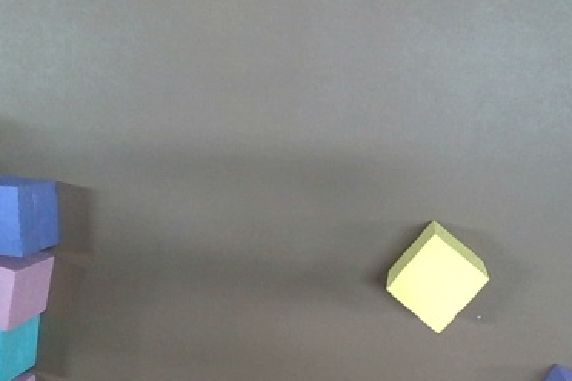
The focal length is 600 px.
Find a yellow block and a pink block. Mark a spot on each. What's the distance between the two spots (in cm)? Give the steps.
Yellow block: pixel (437, 274), depth ≈ 48.1 cm
Pink block: pixel (0, 292), depth ≈ 52.4 cm
Offset in the image plane ≈ 38.1 cm
Depth offset = 52.4 − 48.1 = 4.3 cm
Distance = √(offset in the image plane² + depth offset²) = √(38.1² + 4.3²) = 38.3 cm
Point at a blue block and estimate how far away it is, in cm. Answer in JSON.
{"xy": [6, 212], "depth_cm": 50.7}
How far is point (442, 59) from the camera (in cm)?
50.0
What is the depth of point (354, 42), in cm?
50.4
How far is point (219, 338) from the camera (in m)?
0.58
